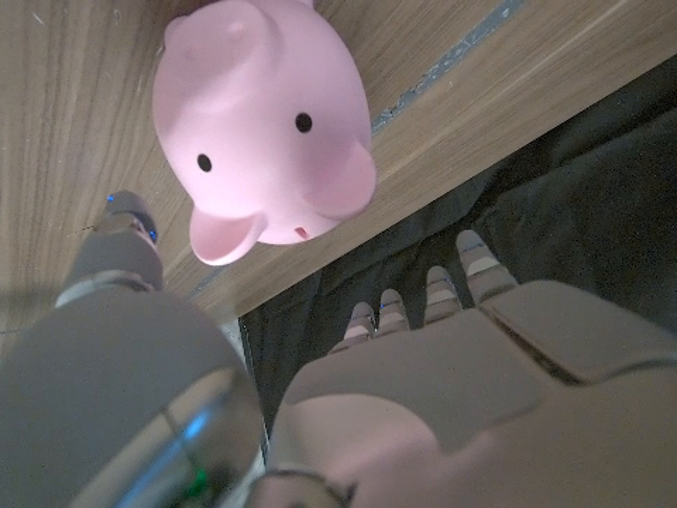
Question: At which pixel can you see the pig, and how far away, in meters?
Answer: (260, 126), 0.134 meters

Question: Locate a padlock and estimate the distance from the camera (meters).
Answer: There isn't a padlock in this view.

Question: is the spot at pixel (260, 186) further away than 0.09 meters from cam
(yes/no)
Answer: Yes.

